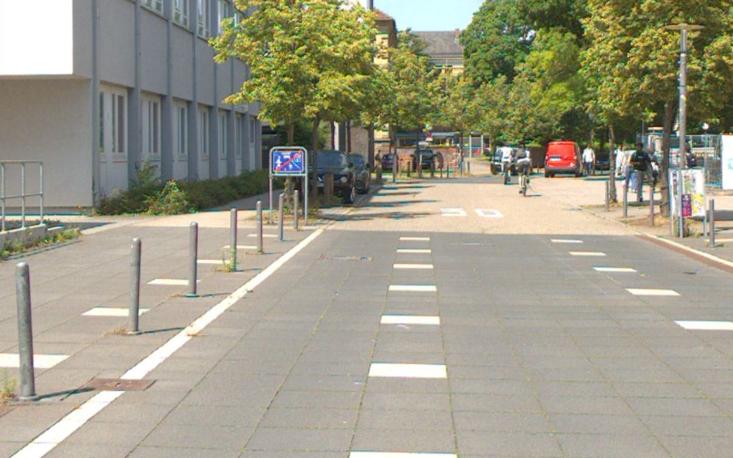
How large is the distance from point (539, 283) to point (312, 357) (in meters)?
6.38

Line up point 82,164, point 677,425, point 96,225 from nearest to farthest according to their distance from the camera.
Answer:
point 677,425 → point 96,225 → point 82,164

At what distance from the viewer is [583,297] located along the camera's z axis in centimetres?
1467

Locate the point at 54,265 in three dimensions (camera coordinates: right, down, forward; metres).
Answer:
(-4.24, 0.47, 17.79)

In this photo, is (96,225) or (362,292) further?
(96,225)

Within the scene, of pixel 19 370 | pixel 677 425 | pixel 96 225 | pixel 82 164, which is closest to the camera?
pixel 677 425

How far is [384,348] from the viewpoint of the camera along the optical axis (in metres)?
10.8

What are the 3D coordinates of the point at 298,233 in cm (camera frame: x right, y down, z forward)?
(-133, 7, 2559)

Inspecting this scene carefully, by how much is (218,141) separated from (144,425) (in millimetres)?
42630

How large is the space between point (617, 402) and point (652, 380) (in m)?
0.95

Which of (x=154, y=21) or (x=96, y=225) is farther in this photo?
(x=154, y=21)

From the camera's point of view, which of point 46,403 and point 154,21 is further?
point 154,21

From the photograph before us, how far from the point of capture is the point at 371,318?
12677mm

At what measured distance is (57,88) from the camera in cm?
3107

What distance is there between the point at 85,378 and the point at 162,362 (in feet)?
2.74

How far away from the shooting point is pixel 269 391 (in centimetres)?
869

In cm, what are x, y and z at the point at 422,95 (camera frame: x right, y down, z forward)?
(303, -682, 6968)

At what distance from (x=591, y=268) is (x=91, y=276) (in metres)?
6.97

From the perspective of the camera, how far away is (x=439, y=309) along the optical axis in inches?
529

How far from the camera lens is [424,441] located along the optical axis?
729cm

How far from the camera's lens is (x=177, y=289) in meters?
15.0

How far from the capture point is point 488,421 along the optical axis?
771 cm

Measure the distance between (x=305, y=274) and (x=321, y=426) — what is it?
935cm
